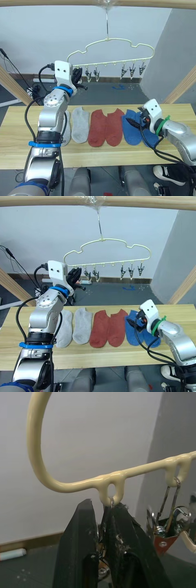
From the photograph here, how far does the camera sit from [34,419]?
0.059m

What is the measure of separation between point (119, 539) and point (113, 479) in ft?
0.103

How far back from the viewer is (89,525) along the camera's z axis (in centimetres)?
7.1

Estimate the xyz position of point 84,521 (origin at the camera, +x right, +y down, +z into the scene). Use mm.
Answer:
(-6, 15, 73)

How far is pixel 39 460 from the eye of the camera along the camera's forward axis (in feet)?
0.209

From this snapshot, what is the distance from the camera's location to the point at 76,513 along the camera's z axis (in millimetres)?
78

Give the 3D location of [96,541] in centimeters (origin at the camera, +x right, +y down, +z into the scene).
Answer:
(-0.1, 2.1, 6.4)

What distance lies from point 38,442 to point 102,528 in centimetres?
5.3

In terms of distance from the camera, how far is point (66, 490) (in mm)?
80

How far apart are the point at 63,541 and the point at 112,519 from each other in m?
0.025

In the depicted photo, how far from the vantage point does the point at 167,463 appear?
0.095 metres

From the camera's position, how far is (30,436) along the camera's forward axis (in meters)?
0.060

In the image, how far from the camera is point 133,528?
0.072 meters

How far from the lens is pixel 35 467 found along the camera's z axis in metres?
0.065

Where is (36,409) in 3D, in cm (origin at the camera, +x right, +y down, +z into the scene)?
(-2.3, -3.1, 5.8)

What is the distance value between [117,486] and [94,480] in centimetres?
1.4
